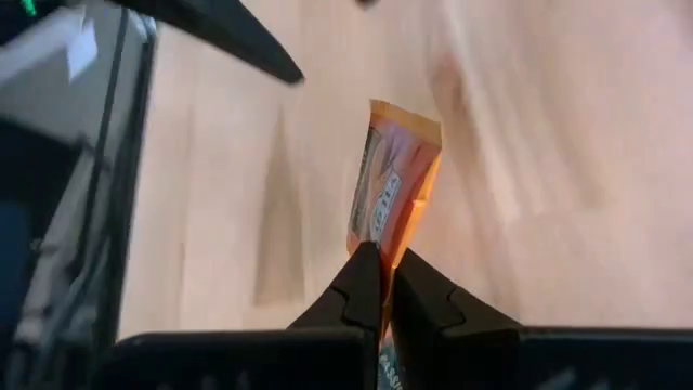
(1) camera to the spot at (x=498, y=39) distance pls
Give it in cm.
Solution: 16.9 centimetres.
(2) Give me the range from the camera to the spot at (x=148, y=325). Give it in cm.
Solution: 20.2 centimetres.
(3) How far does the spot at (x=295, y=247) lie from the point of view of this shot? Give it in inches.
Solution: 7.0 inches.
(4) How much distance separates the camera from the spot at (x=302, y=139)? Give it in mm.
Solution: 198 millimetres.
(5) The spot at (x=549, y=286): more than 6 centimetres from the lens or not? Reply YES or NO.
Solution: YES.
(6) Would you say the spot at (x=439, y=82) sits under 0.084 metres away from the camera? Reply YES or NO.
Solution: NO.
